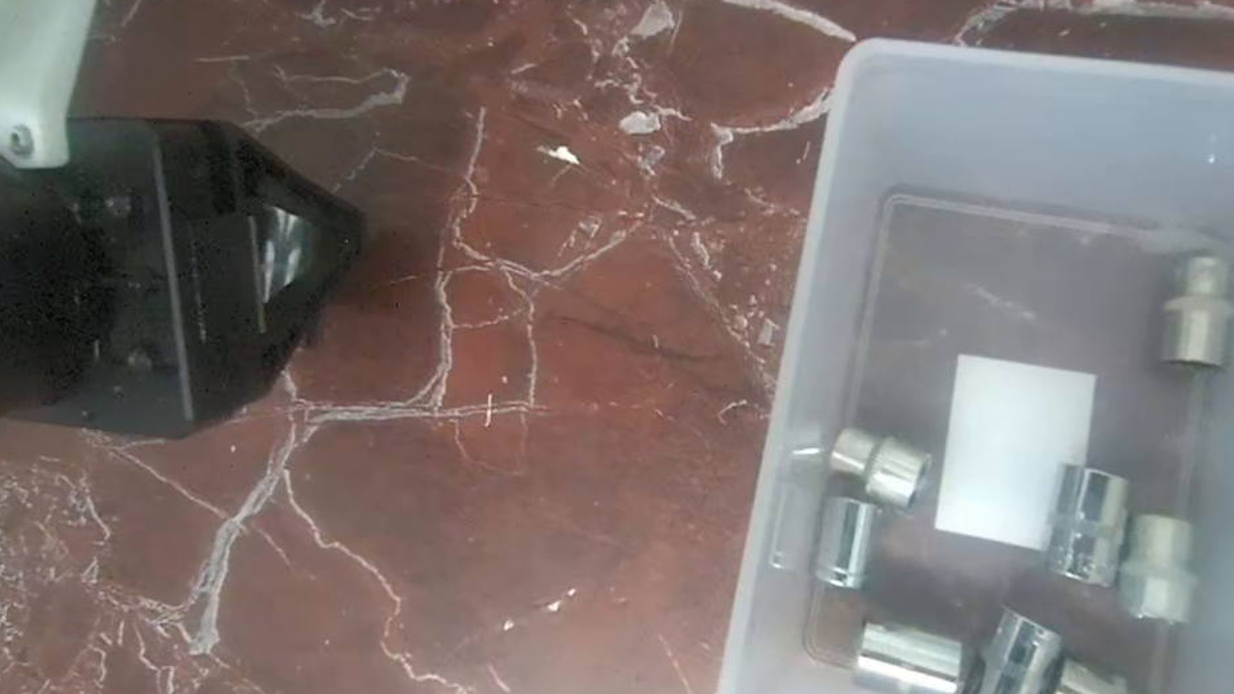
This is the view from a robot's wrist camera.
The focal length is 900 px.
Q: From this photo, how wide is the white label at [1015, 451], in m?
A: About 0.034 m.
